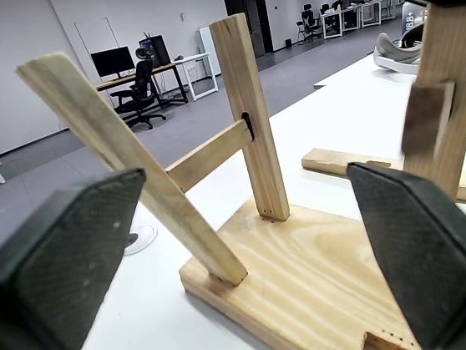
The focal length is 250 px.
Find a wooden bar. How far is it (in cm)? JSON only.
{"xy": [55, 78], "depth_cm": 12.6}
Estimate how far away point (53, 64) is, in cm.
12.4
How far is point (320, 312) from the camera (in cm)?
18.4
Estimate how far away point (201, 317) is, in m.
0.233
